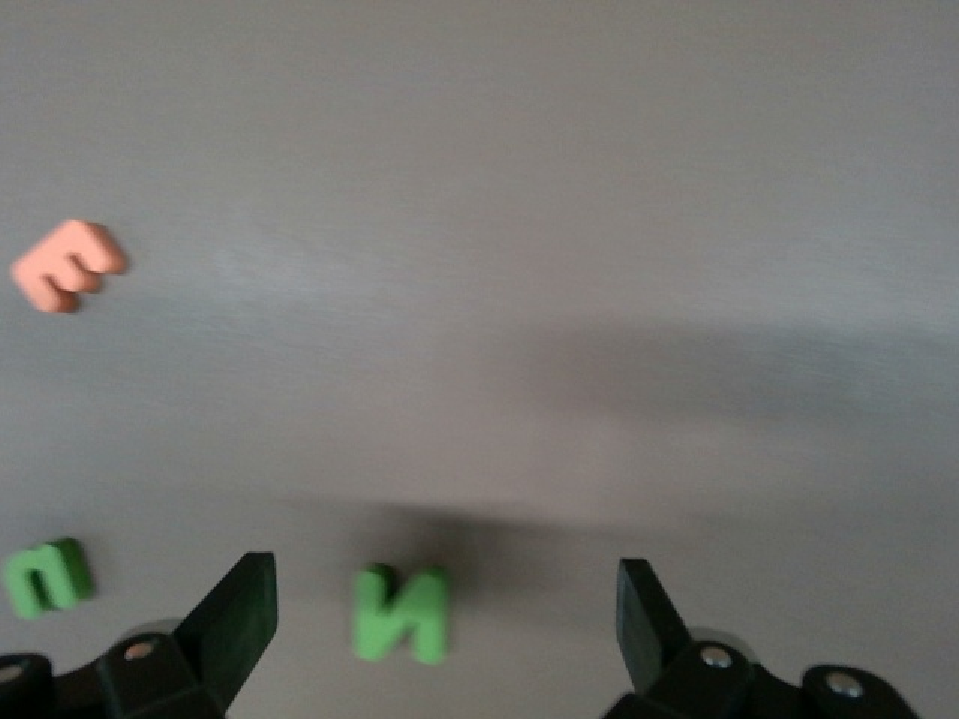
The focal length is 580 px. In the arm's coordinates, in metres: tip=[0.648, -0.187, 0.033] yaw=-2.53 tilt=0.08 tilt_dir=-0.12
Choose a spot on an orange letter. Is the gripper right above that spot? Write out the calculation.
Orange letter: pixel (71, 265)
Where the gripper would land: (461, 539)
Offset right in the image ≈ -0.134 m
Offset up in the image ≈ 0.099 m
Image right, in the arm's axes = (cos(yaw), sin(yaw)) = (cos(-2.53), sin(-2.53)) = (-0.819, -0.574)
Image up, in the arm's axes = (-sin(yaw), cos(yaw)) = (0.574, -0.819)
Move = offset right · image right + offset up · image up = -0.134 · (-0.819, -0.574) + 0.099 · (0.574, -0.819) = (0.167, -0.004) m
Target = tip + move = (0.648, -0.187) + (0.167, -0.004) = (0.815, -0.191) m
Length of the move = √(0.167² + (-0.004)²) = 0.167 m
Lined up (within 0.02 m)? 0.167 ≥ 0.02, so no
